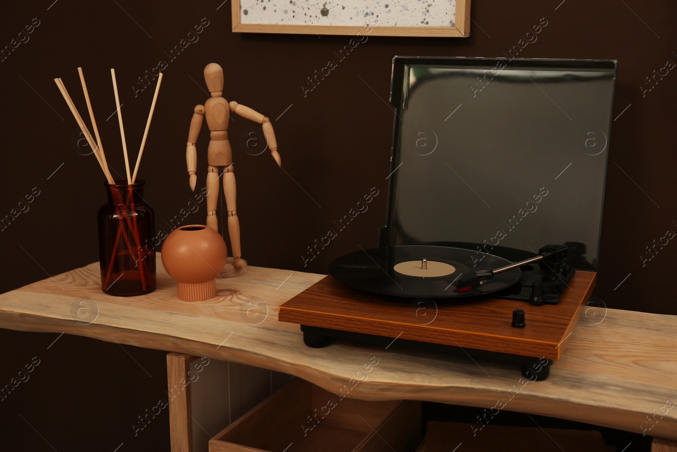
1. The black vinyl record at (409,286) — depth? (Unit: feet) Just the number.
3.8
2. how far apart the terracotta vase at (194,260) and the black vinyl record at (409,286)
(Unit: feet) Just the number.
1.1
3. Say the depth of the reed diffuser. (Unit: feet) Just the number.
4.5
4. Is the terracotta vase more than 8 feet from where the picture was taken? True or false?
false
